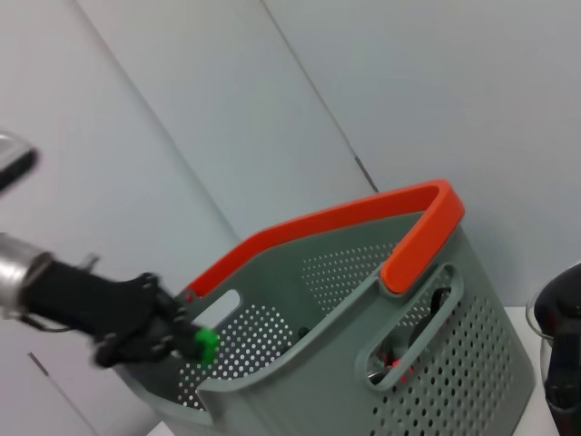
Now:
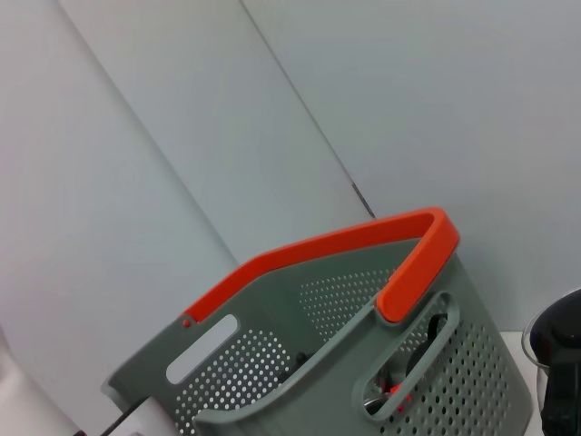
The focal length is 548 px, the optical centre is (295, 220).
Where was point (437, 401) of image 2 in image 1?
[439, 372]
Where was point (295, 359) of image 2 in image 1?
[297, 334]
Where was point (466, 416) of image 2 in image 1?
[468, 388]
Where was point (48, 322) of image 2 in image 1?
hidden
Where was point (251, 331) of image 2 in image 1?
[253, 306]
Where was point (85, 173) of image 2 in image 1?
[86, 148]
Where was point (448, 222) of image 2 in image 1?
[454, 194]
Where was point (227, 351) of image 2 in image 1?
[230, 326]
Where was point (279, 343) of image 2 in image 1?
[281, 318]
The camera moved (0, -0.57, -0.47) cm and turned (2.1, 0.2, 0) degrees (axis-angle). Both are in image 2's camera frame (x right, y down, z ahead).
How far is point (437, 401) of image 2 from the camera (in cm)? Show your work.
In image 1: (439, 372)
Lens distortion: small
With the camera's turn undone = (439, 372) rotated by (-2.1, -0.2, 0) degrees = (439, 394)
Shift in y = 394 − 401 = -7 px, too small to triangulate
Depth ≈ 40.5 cm
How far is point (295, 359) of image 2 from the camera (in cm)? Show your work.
In image 1: (297, 334)
Lens distortion: small
With the camera's turn undone = (297, 334) rotated by (-2.1, -0.2, 0) degrees = (295, 355)
Shift in y = 355 − 359 = -4 px, too small to triangulate
Depth ≈ 69.4 cm
